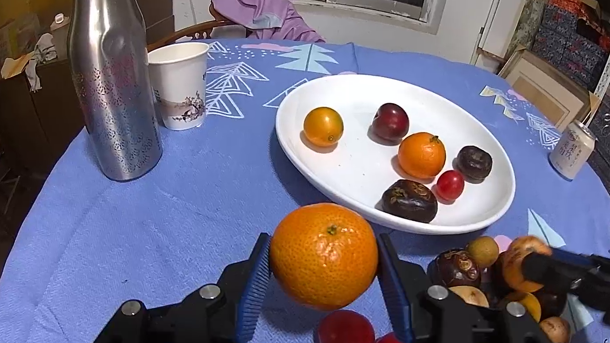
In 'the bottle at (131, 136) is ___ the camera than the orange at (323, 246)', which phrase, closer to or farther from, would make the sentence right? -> farther from
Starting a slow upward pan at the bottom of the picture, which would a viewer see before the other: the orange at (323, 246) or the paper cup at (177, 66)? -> the orange
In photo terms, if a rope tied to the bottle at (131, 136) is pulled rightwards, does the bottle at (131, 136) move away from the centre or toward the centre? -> toward the centre
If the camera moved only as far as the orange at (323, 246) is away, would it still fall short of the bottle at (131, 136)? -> yes
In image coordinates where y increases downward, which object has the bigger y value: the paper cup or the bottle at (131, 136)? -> the bottle
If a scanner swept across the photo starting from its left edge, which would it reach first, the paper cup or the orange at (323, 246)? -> the paper cup
